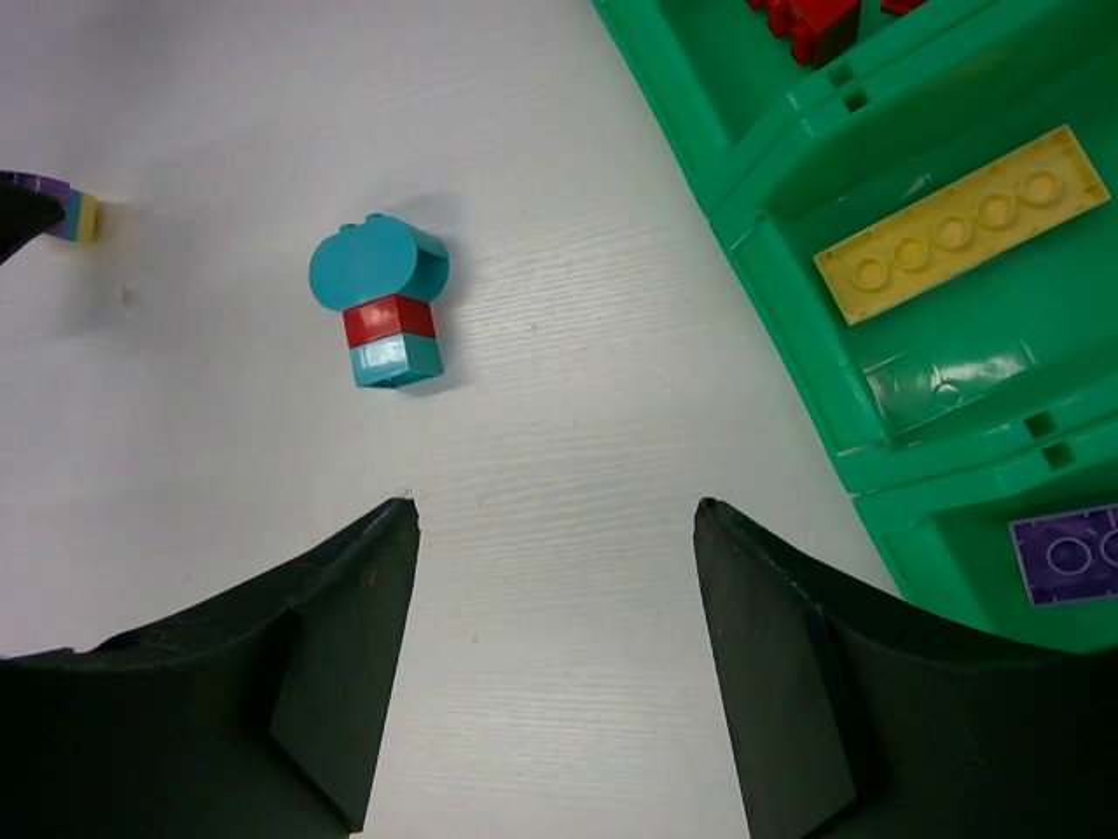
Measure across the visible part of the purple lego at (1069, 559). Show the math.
Actual size ≈ 3.0 cm
Opposite edges: (1063, 514), (1075, 600)
Size in the image = √((1075 - 1063)² + (600 - 514)²) = 87 px
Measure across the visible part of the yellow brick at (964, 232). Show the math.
Actual size ≈ 3.1 cm
Opposite edges: (942, 188), (979, 262)
Size in the image = √((979 - 942)² + (262 - 188)²) = 83 px
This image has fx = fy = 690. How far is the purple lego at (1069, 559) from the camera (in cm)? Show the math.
Depth = focal length × actual size / size in the image = 690 × 3.0 / 87 = 23.8 cm
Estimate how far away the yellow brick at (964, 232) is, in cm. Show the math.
Depth = focal length × actual size / size in the image = 690 × 3.1 / 83 = 25.8 cm
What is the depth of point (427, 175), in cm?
35.2
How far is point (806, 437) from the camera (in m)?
0.288
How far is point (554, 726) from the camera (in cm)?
32.8
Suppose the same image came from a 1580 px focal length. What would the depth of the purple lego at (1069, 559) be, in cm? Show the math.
Depth = focal length × actual size / size in the image = 1580 × 3.0 / 87 = 54.5 cm
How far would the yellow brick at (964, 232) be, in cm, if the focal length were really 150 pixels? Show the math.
Depth = focal length × actual size / size in the image = 150 × 3.1 / 83 = 5.6 cm
